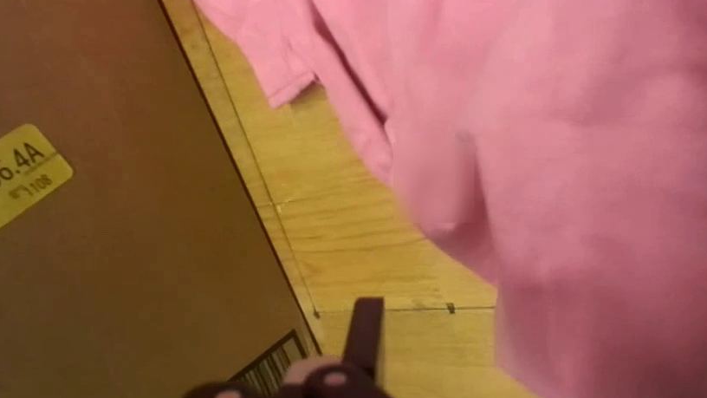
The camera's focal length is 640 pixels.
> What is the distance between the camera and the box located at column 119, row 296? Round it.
28 cm
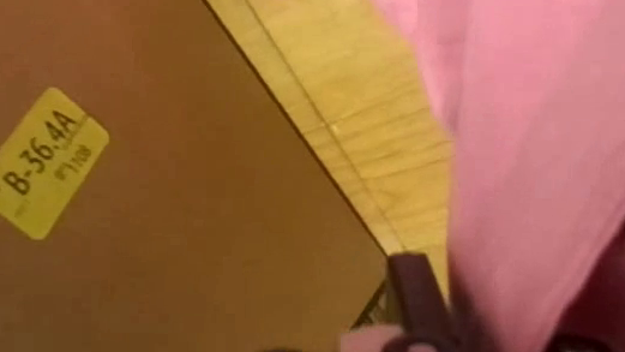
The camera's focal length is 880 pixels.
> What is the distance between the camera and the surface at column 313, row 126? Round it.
36 cm
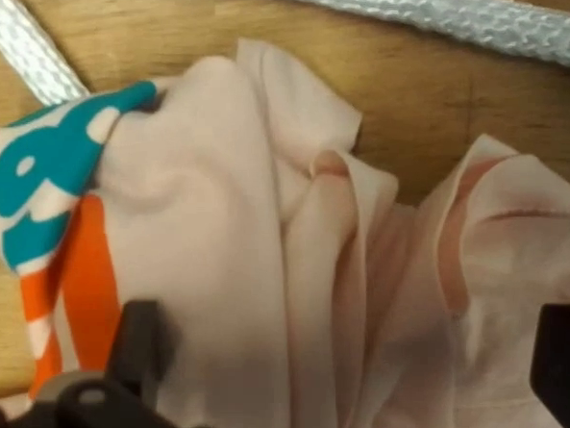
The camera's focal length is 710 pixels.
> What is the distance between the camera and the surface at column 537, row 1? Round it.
20 cm
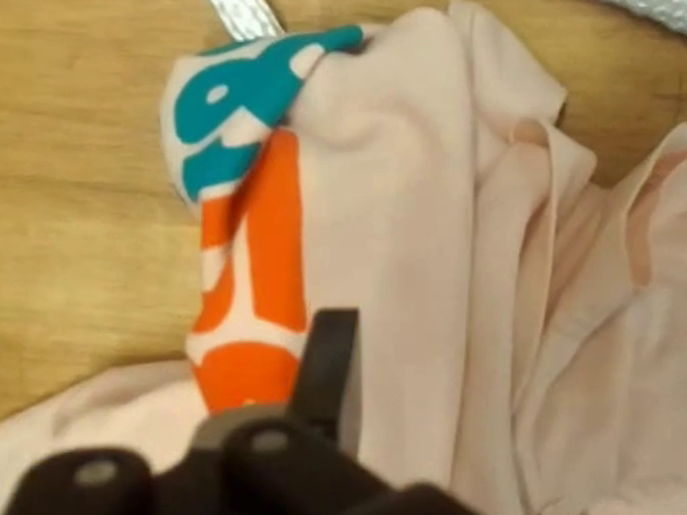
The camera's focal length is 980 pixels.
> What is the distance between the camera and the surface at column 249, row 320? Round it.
22 cm
